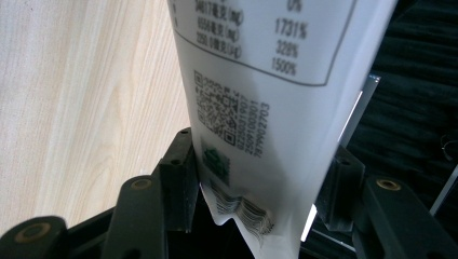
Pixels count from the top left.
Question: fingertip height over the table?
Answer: 5.4 inches

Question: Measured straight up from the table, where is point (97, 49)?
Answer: 0.0 inches

